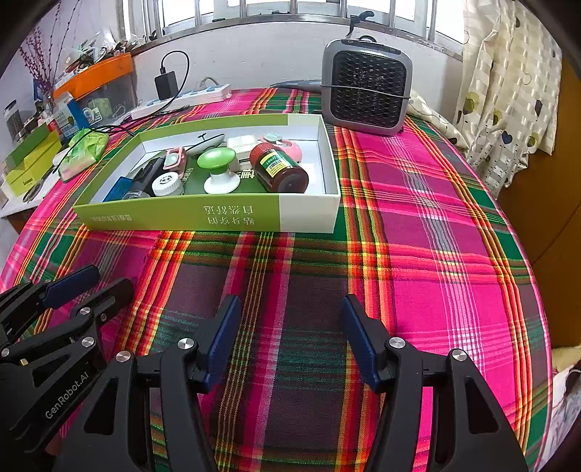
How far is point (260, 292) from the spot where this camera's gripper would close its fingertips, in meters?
0.020

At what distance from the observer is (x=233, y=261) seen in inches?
5.65

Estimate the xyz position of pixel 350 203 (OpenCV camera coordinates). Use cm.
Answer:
(5.1, -3.3, 17.7)

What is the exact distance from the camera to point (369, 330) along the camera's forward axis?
0.084 meters

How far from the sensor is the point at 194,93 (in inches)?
14.81

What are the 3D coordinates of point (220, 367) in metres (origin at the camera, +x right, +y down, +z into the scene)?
(-0.027, 0.050, 0.077)

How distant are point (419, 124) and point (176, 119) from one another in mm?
456

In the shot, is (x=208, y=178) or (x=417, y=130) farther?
(x=417, y=130)

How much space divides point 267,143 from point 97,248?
18.6 cm

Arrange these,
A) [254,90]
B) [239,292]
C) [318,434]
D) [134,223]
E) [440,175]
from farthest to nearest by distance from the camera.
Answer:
[254,90]
[440,175]
[134,223]
[239,292]
[318,434]

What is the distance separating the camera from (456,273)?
0.133m

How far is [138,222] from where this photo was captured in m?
0.151

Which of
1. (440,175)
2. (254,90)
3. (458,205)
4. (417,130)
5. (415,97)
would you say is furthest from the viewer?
(254,90)

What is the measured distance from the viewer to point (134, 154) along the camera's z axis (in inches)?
8.77

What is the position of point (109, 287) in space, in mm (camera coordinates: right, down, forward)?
(-111, 27, 104)

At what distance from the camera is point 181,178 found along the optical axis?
198 millimetres

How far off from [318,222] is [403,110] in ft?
0.723

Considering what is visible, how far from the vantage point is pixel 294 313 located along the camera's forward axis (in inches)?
4.81

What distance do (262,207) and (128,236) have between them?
0.126 meters

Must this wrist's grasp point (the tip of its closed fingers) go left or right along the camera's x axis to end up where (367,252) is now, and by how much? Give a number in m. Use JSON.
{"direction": "right", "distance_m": 0.052}

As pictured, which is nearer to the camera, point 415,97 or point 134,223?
point 134,223

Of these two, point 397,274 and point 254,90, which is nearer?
point 397,274

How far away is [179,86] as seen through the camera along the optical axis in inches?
20.22

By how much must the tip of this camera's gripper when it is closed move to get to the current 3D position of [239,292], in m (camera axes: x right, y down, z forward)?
(-0.031, -0.007, 0.001)

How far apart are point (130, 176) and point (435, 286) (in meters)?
0.327

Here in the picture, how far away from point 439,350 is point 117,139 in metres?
0.561

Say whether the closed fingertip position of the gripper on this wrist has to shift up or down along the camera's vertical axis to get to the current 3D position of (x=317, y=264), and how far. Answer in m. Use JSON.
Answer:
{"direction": "up", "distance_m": 0.023}
